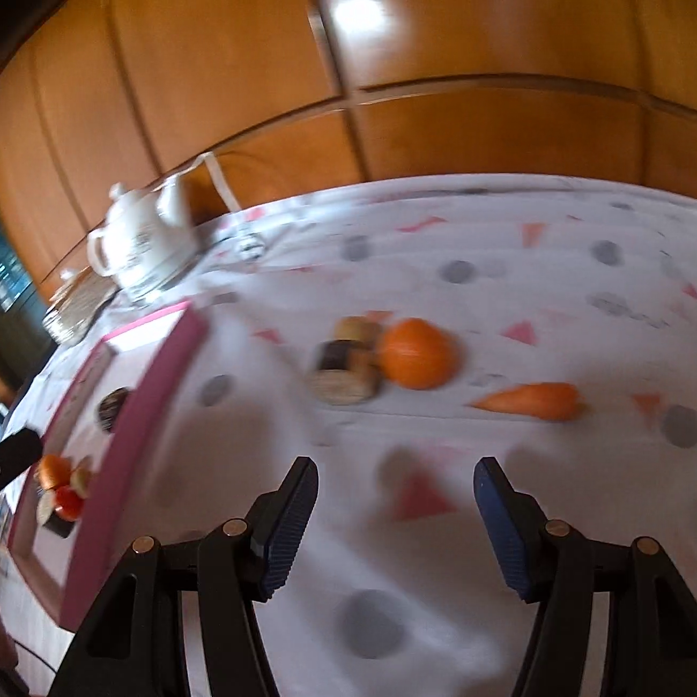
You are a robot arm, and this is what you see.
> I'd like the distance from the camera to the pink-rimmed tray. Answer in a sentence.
The distance between the lens and the pink-rimmed tray is 0.273 m.
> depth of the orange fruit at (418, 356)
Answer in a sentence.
Looking through the camera, the orange fruit at (418, 356) is about 0.167 m away.
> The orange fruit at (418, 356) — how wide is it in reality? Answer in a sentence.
The span of the orange fruit at (418, 356) from edge to edge is 0.044 m.
